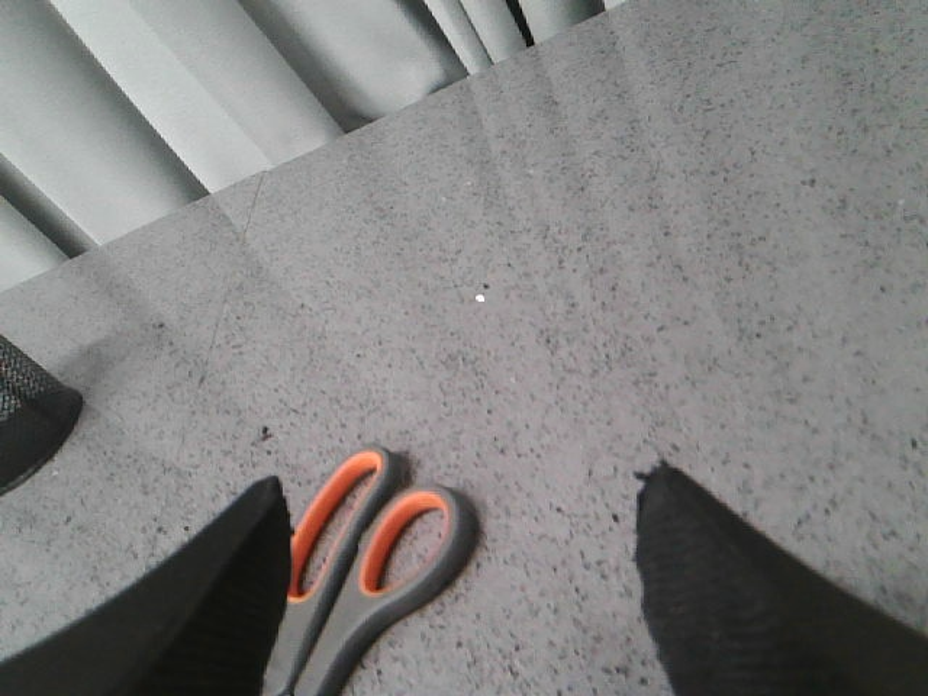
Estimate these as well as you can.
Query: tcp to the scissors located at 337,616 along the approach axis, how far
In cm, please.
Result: 10.7 cm
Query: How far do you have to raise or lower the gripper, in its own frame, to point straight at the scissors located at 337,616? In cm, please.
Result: 11.5 cm down
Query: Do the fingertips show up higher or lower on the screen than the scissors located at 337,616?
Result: Higher
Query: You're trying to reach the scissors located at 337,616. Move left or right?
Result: Left
